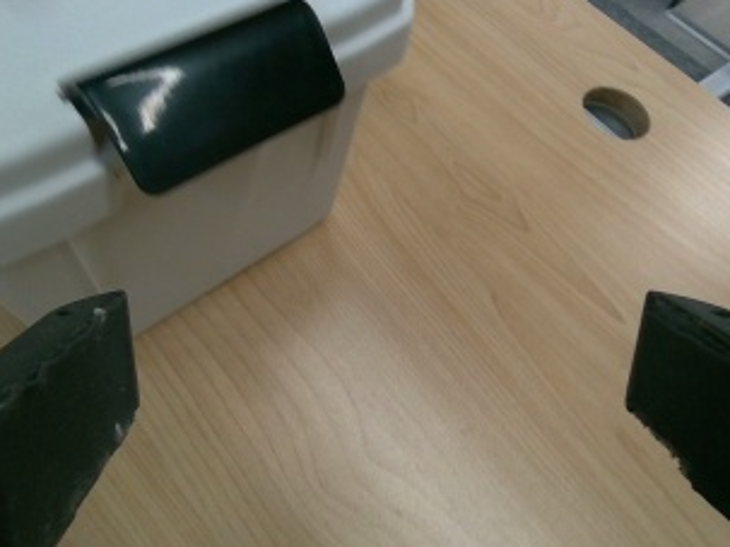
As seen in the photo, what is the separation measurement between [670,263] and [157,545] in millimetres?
315

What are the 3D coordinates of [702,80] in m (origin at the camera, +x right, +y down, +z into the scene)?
(0.880, -0.505, 1.420)

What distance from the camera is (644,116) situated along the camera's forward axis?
0.385 m

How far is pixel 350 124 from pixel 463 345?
12.6 centimetres

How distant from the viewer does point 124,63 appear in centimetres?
13.1

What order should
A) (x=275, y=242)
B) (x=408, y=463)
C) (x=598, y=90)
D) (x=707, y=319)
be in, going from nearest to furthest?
1. (x=707, y=319)
2. (x=408, y=463)
3. (x=275, y=242)
4. (x=598, y=90)

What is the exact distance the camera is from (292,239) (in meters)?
0.280

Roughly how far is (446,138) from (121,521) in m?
0.276

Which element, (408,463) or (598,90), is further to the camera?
(598,90)

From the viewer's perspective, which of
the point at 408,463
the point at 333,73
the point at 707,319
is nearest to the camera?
the point at 707,319

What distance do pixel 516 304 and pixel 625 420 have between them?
0.078m

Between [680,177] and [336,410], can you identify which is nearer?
[336,410]

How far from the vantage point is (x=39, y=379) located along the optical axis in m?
0.061

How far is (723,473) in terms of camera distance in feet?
0.243

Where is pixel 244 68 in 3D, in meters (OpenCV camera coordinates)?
(-0.033, -0.057, 0.144)

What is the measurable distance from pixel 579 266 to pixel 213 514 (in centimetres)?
23.6

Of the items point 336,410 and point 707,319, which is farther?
point 336,410

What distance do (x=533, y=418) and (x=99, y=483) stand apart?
203 millimetres

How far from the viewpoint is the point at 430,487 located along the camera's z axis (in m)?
0.239

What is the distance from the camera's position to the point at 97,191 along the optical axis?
0.455 feet

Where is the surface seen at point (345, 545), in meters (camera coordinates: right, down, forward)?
(-0.008, 0.116, 0.222)

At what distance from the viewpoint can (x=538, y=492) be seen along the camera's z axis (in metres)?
0.247

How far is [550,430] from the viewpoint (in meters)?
0.262
